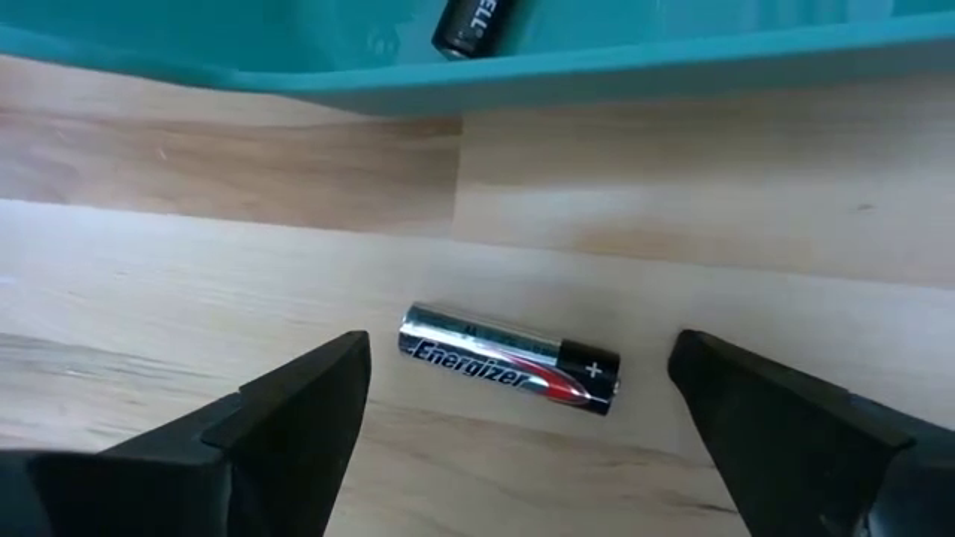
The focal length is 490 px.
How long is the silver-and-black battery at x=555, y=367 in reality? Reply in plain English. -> The estimate for the length of the silver-and-black battery at x=555, y=367 is 4.7 cm.
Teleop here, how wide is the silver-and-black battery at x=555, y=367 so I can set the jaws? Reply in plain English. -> The real width of the silver-and-black battery at x=555, y=367 is roughly 1.2 cm.
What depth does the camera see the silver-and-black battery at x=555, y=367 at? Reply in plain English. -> The silver-and-black battery at x=555, y=367 is at a depth of 9.8 cm.
